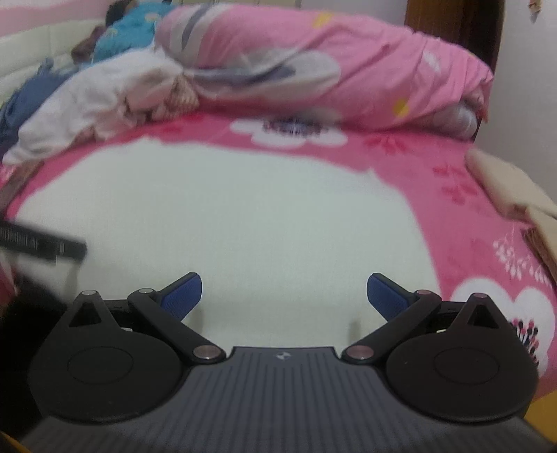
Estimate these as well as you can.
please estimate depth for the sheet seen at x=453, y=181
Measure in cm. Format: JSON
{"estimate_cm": 43.7}
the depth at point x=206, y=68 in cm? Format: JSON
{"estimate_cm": 53.8}
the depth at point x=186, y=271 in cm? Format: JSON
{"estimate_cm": 17.8}
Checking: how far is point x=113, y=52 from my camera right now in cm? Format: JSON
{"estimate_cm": 66.2}
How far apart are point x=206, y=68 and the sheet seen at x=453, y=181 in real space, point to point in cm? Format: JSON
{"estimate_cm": 61.8}
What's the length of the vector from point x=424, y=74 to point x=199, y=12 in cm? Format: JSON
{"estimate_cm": 61.5}
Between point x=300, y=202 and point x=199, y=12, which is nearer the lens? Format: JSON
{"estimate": "point x=300, y=202"}
